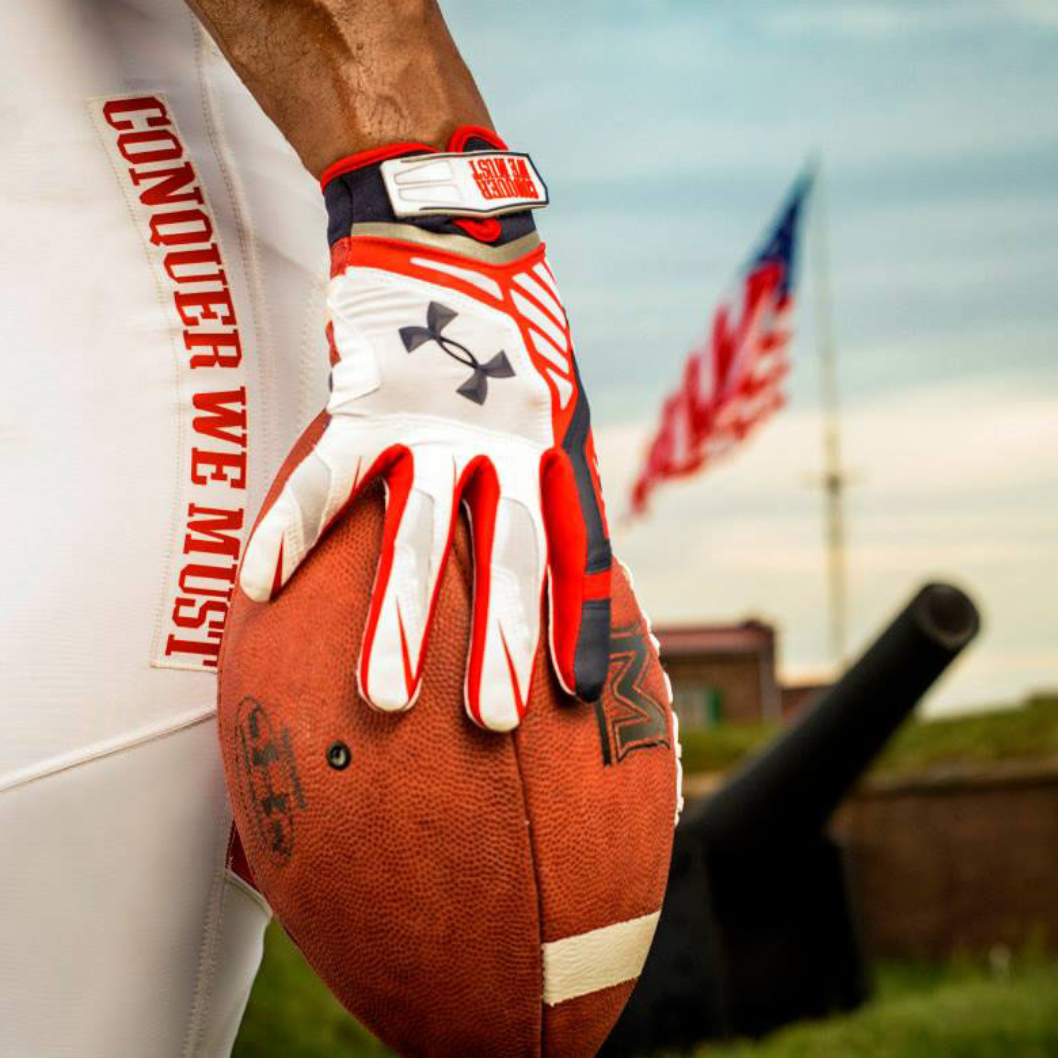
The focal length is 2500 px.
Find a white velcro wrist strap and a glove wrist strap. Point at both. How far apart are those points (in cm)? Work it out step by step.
White velcro wrist strap: pixel (463, 183), depth: about 91.8 cm
Glove wrist strap: pixel (436, 189), depth: about 91.5 cm
Gap across the image: about 1.0 cm
Depth gap = 91.8 - 91.5 = 0.3 cm
Straight-line distance = sqrt(gap across the image^2 + depth gap^2) = sqrt(1.0^2 + 0.3^2) = 1.0 cm
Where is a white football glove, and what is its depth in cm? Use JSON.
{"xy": [452, 425], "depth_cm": 90.6}
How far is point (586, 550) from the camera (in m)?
0.913
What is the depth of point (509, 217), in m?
0.930
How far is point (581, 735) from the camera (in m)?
0.913
